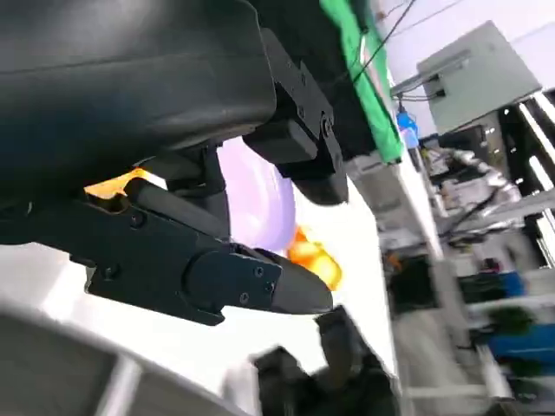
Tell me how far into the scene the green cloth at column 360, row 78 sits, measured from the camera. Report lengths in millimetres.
904
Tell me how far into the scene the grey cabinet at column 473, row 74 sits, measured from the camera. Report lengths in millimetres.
1356
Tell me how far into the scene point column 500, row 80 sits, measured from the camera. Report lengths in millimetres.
1264
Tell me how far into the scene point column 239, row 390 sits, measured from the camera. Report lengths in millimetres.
299
